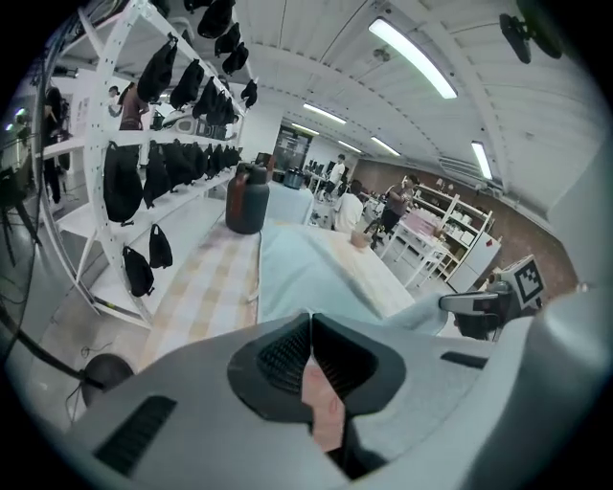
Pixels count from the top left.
[request] At what distance from the camera does pixel x=283, y=207 appear? In m, please.
[reply] 1.832
[request] From where this photo was taken, how far away is pixel x=241, y=195? In m, please.
[reply] 0.355
[request] Kindly provide the distance between pixel x=241, y=195 and pixel x=215, y=151. In m, please.
[reply] 1.138
[request] distance camera pixel x=319, y=110
In m, please.
[reply] 3.040
[request] Is pixel x=424, y=209 at a shallower depth than pixel x=215, y=151? Reply YES or NO.
[reply] NO
[request] Could you tell me how far apart pixel x=253, y=279 and pixel x=286, y=282 really are? In m, please.
[reply] 0.080
[request] Please tell me the depth of pixel x=253, y=279 as seen from the camera. In m, please.
[reply] 0.323
